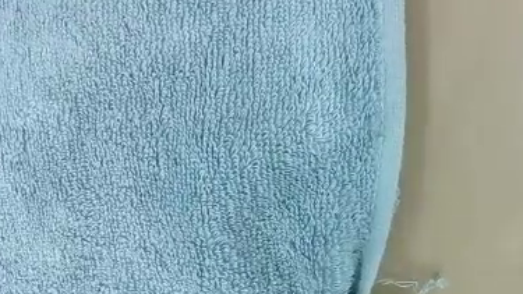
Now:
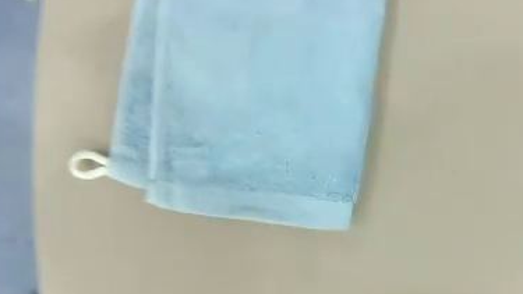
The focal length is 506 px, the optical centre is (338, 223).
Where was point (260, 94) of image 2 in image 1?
out of view
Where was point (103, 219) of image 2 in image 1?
out of view
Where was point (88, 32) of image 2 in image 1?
out of view
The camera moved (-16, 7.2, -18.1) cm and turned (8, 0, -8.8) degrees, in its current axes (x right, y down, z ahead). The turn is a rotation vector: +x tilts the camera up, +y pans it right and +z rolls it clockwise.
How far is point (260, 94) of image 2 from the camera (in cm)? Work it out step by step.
Match in image 1: out of view, so can't triangulate
Depth: about 33.3 cm
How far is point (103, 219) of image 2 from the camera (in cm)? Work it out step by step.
Match in image 1: out of view, so can't triangulate
Depth: about 36.2 cm
